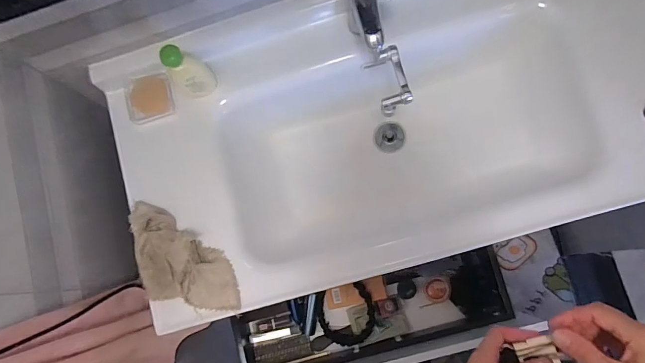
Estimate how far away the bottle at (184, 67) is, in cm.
63.6
